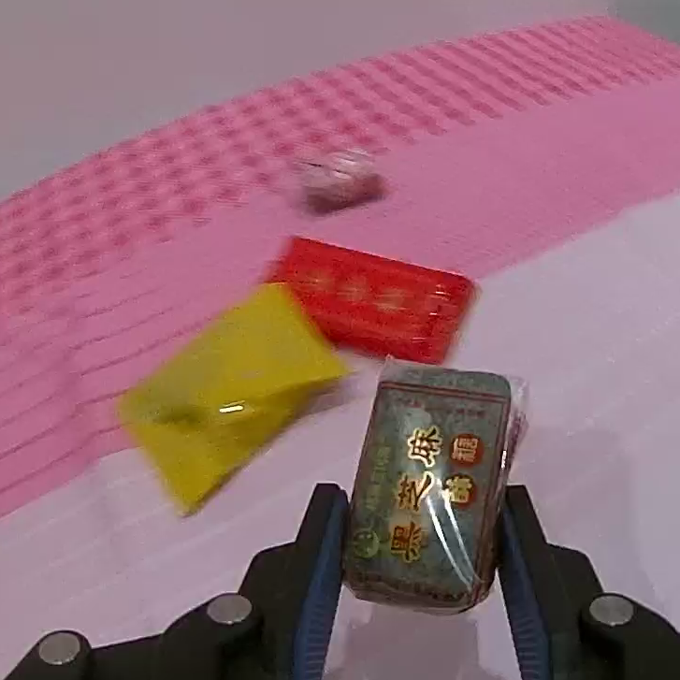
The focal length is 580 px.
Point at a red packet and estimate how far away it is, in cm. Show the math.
Position in the image: (376, 298)
Edge pixels: (266, 280), (462, 326)
Size in the image = √((462 − 266)² + (326 − 280)²) = 201 px
Physical size ≈ 10.1 cm
Distance from the camera = focal length × physical size / size in the image = 580 × 10.1 / 201 = 29.1 cm
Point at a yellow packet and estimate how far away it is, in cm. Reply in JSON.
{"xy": [231, 397], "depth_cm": 22.7}
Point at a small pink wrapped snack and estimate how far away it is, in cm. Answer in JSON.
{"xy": [340, 178], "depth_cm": 32.2}
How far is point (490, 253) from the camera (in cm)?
30.7
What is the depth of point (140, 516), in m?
0.213
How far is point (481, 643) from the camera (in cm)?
18.3
